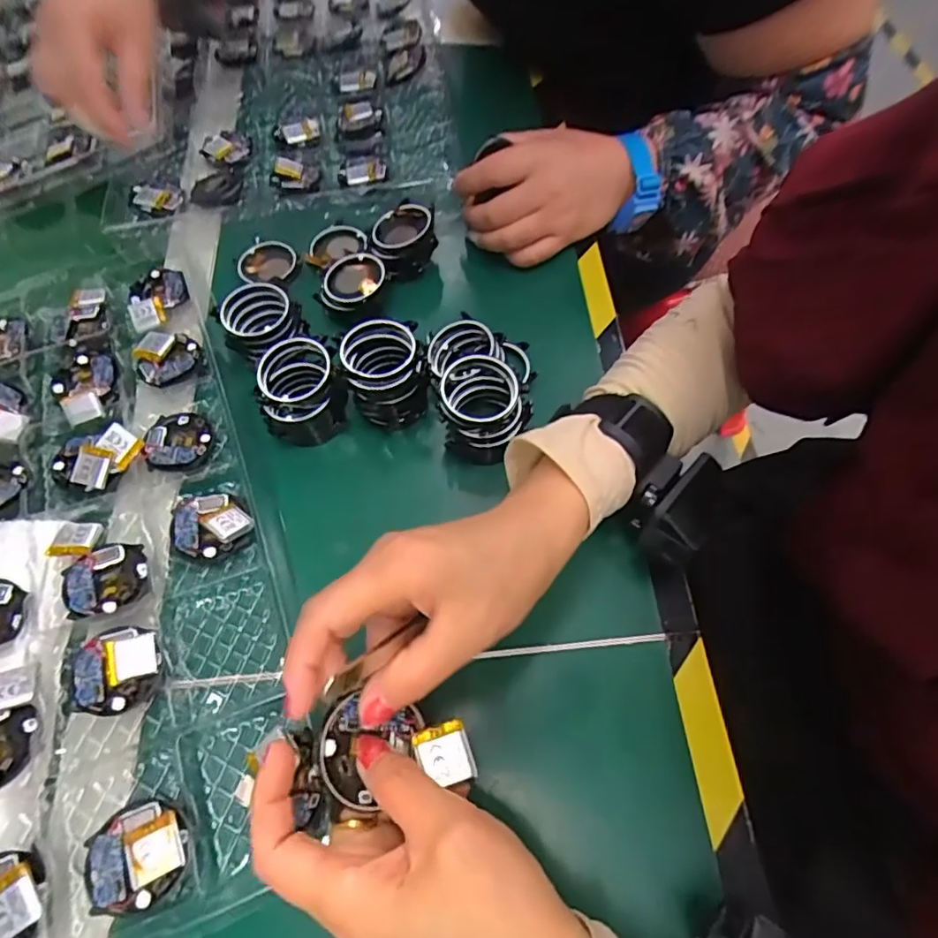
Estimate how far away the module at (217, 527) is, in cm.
33.3
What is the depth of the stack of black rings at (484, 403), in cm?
35.6
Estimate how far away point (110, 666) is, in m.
0.29
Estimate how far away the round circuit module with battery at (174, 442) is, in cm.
36.0
